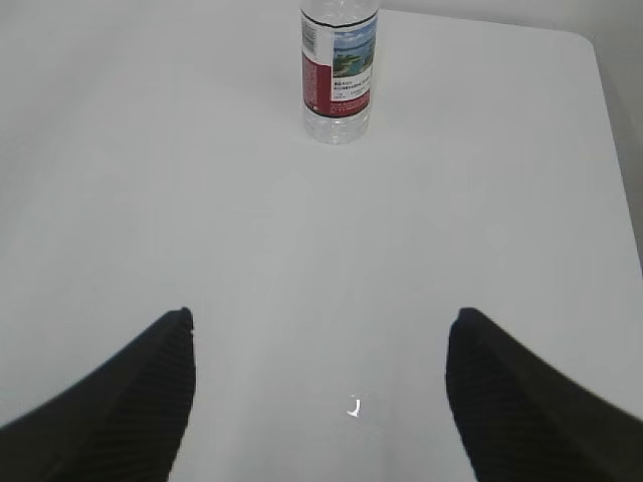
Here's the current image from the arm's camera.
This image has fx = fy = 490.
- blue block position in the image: not in frame
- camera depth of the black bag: not in view
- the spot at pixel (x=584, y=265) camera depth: 0.389 m
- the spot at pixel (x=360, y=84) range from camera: 0.417 m
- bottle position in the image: (x=340, y=73)
